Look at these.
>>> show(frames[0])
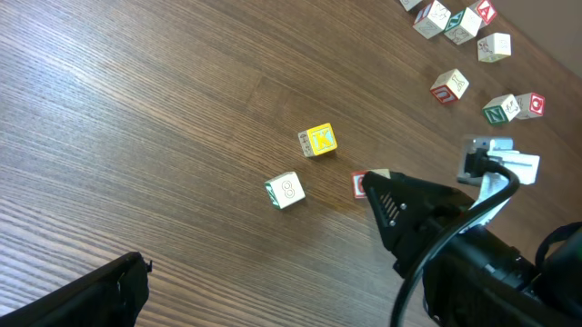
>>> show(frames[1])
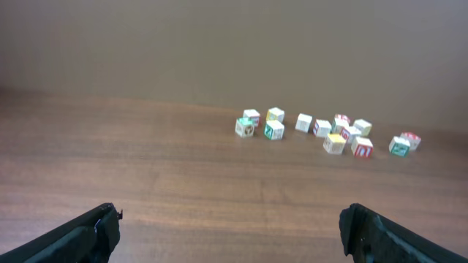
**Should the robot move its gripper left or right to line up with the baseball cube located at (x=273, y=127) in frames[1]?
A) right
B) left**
A

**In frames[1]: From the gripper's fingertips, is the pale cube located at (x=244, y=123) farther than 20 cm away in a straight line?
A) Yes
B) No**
A

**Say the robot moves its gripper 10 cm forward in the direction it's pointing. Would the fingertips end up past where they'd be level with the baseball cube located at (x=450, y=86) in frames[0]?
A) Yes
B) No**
B

